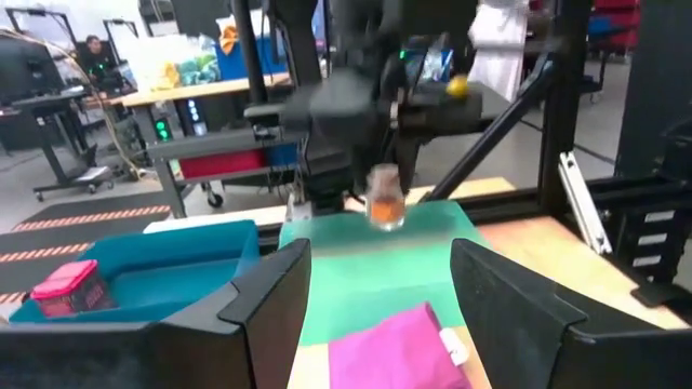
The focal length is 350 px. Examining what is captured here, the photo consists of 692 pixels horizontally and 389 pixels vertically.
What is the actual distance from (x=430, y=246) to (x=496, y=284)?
0.452m

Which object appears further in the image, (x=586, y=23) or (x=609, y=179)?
(x=609, y=179)

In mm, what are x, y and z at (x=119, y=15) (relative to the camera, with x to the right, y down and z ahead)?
(-3285, -2613, 4967)

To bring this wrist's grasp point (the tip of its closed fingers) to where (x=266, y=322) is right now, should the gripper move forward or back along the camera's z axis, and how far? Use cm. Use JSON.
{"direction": "back", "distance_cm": 4.3}

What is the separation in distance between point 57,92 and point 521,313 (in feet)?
16.061

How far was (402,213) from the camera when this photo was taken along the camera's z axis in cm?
35.7

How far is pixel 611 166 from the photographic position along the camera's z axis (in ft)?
8.623

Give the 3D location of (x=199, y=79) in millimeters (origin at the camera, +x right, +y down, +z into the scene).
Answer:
(-890, -707, 2078)

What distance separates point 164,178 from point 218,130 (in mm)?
548

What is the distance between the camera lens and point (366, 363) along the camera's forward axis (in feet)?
1.040

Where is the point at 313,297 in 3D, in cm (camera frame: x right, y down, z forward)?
(-3.8, 10.6, 37.1)

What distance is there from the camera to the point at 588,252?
18.67 inches

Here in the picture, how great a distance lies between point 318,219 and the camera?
0.539m

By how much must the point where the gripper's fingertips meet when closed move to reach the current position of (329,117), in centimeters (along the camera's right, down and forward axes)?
(-2.5, -7.9, 15.0)

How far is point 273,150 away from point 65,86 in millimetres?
3203

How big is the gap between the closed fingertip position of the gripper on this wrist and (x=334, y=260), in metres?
0.421

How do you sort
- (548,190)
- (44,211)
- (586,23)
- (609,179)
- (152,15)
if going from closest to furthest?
(586,23) < (548,190) < (609,179) < (44,211) < (152,15)

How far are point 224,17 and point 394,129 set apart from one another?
92.15 inches

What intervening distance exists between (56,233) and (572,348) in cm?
371.2

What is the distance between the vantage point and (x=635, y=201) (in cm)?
56.3

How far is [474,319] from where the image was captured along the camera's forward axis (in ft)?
0.304

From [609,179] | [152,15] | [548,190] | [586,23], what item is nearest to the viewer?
[586,23]

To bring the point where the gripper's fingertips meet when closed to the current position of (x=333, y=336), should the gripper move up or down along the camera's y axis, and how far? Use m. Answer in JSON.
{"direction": "down", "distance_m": 0.131}

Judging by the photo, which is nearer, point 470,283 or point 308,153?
point 470,283

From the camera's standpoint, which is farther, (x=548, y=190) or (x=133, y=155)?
(x=133, y=155)

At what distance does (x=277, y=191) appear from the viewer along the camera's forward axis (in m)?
2.915

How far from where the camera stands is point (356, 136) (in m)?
0.267
